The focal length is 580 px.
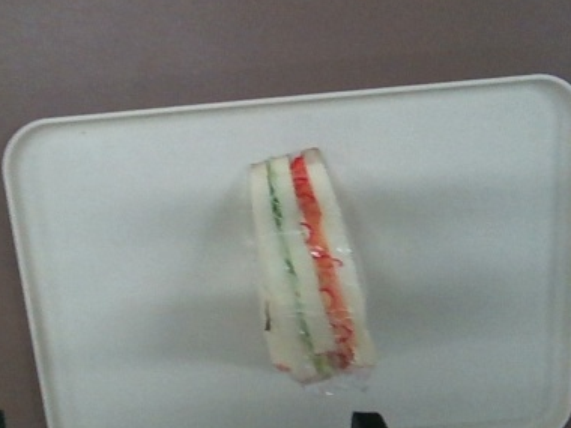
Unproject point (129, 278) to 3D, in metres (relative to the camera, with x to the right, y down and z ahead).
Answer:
(-0.107, 0.045, 0.393)

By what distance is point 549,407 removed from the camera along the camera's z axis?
44.3cm

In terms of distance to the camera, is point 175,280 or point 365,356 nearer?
point 365,356

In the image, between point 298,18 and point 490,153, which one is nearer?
point 298,18

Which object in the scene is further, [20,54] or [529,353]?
[529,353]

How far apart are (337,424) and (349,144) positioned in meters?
0.20

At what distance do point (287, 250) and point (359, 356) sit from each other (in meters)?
0.07

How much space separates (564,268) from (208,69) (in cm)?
27.9

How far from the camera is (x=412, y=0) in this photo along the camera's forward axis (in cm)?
37.8

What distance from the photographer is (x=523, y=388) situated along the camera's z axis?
1.439 feet

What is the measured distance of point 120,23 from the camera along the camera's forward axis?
1.187 ft

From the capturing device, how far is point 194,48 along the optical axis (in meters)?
0.37

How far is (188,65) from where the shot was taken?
37.1cm

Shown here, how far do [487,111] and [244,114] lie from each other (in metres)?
0.16

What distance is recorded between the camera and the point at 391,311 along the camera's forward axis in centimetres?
41.7

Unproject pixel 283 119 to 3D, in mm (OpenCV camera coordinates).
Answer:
(-2, -61, 383)

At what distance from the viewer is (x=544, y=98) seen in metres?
0.40

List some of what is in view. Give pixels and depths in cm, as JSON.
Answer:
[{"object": "sandwich", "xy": [310, 269], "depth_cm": 33.7}, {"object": "cream tray", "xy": [132, 254], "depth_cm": 39.0}]
